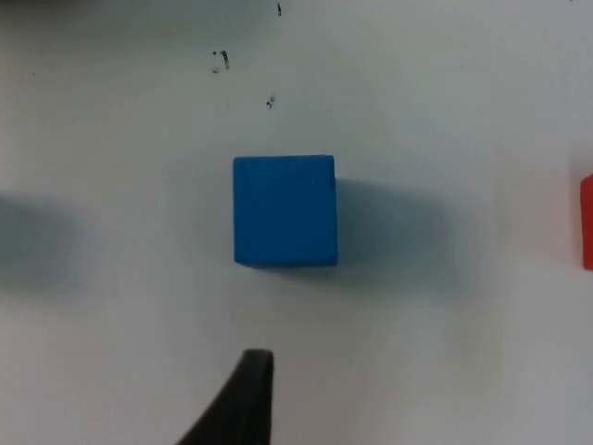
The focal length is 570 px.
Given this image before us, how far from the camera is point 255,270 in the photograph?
1.027ft

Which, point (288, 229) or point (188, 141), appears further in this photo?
point (188, 141)

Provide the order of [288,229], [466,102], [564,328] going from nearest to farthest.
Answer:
1. [288,229]
2. [564,328]
3. [466,102]

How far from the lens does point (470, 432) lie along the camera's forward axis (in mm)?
290

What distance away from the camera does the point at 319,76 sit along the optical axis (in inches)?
12.92

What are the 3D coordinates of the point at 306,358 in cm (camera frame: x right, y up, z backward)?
(0.5, -7.3, -30.3)

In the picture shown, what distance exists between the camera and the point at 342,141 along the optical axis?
0.32 m

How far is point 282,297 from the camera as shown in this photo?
30.9 centimetres

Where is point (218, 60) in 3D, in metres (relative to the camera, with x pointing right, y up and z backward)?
(-0.045, 0.094, -0.335)

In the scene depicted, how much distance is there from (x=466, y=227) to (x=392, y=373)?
87mm

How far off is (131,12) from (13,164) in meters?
0.11

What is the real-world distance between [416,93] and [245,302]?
15.0 centimetres

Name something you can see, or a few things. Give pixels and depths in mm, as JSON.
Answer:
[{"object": "blue cube", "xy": [284, 210], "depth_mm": 264}]

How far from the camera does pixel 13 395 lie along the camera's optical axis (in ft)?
1.03

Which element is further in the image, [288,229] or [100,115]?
[100,115]

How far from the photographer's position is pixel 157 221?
32.2 cm

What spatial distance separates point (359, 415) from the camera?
29.6 cm

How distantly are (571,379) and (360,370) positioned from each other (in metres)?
0.11
